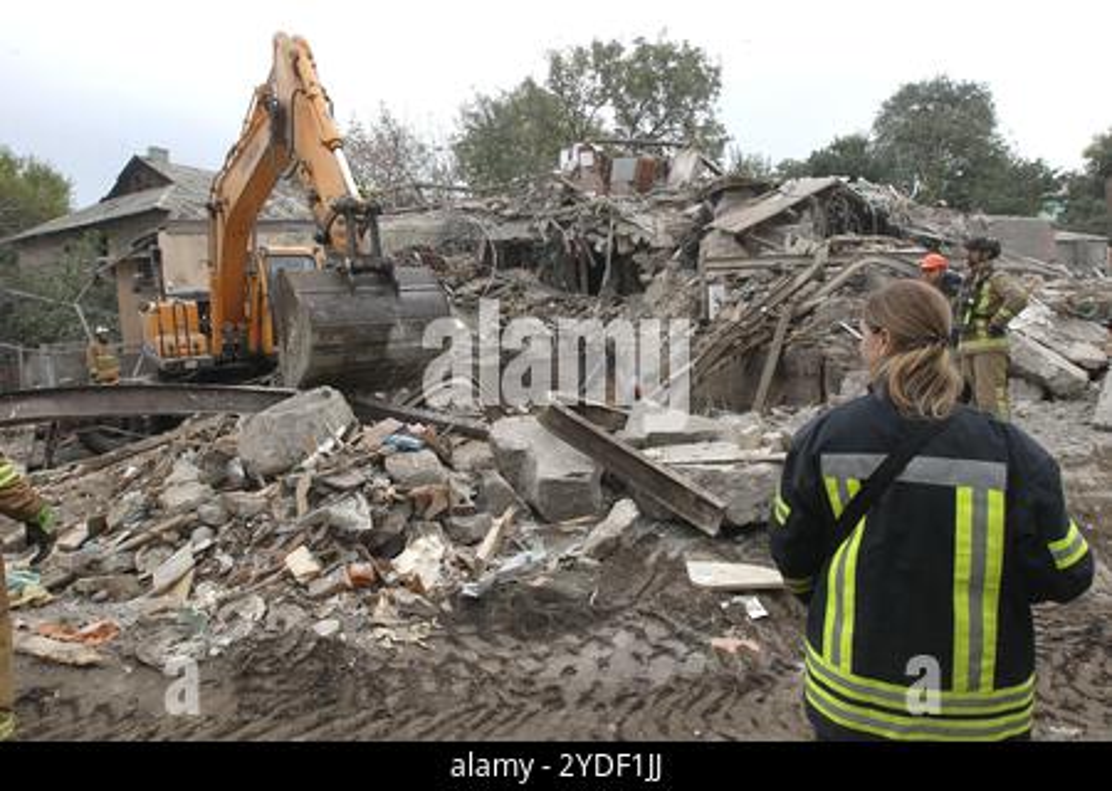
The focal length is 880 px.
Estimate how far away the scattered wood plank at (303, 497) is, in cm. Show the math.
Endpoints: (305, 472), (299, 517)
Physical span ~ 29.4 cm
Apparent span = sqrt((305 - 299)**2 + (517 - 472)**2) = 45 px
Distance from the camera = focal length * physical span / apparent span = 880 * 29.4 / 45 = 574.9 cm
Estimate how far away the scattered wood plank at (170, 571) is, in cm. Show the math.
Endpoints: (151, 588), (193, 553)
Physical span ~ 32.3 cm
Apparent span = sqrt((193 - 151)**2 + (588 - 553)**2) = 55 px
Distance from the camera = focal length * physical span / apparent span = 880 * 32.3 / 55 = 516.8 cm
